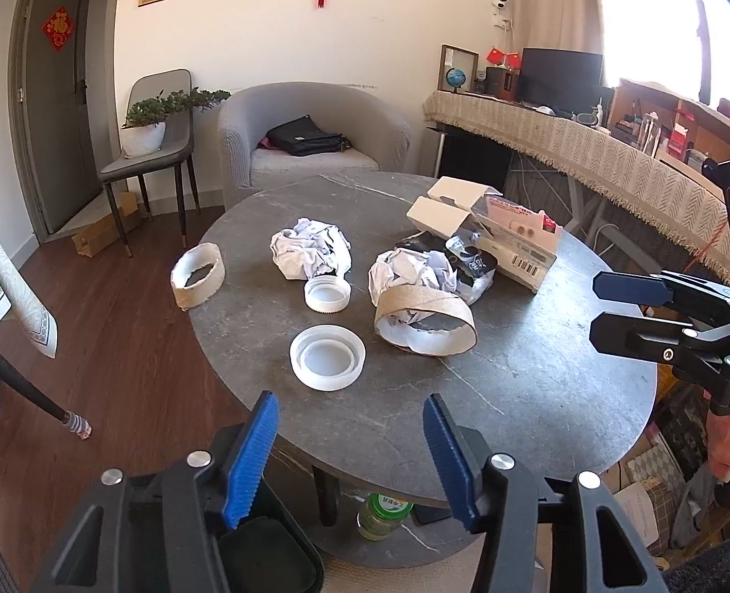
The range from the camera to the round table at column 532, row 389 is 17.1 cm.
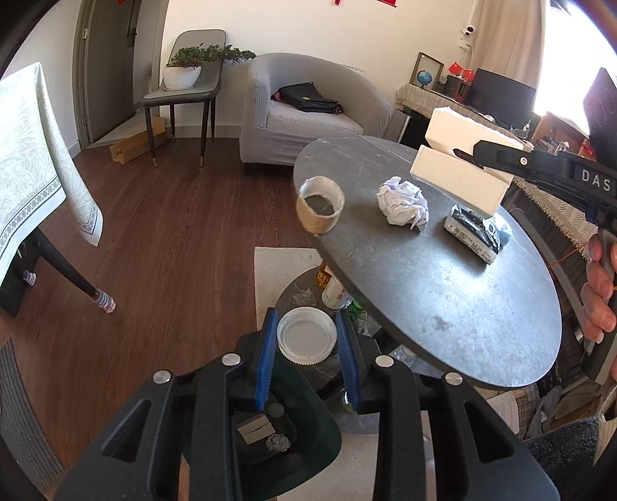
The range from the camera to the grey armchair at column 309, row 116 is 98.9 cm.
